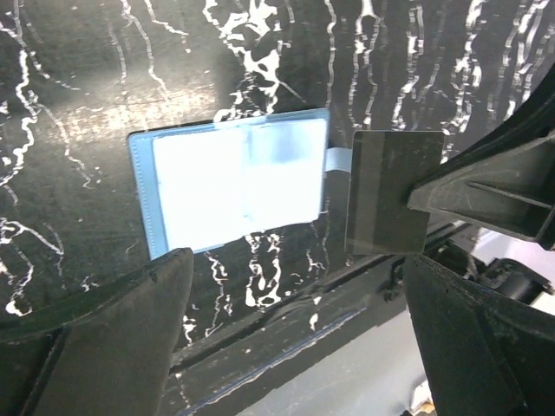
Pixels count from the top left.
Give me the depth of the spot at pixel (22, 39). In m, please.
0.199

Let me know the depth of the spot at pixel (125, 70). In m, please.
0.229

What is the depth value of the spot at pixel (440, 189)? In m, please.
0.218

The spot at pixel (457, 211) nearer to the lens than the spot at pixel (352, 104)? Return a boolean.
True

distance from camera to the spot at pixel (89, 313)? In m, please.
0.085

